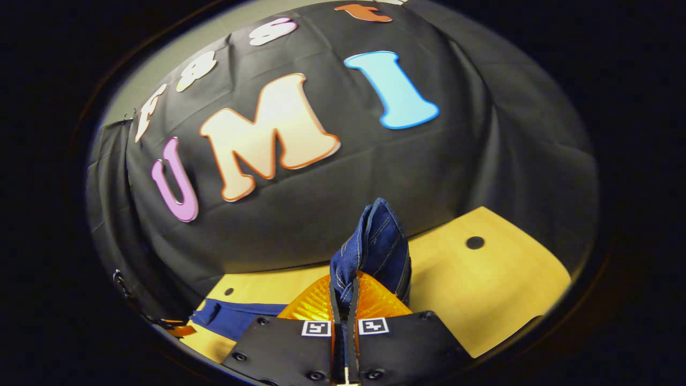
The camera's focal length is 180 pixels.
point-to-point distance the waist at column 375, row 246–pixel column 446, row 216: 46.1 cm
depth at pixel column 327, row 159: 42.2 cm
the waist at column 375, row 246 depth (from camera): 15.0 cm
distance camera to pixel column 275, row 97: 37.6 cm
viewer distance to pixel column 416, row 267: 38.9 cm
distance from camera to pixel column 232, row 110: 37.5 cm
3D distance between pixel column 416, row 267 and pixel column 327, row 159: 39.4 cm
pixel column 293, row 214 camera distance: 46.4 cm
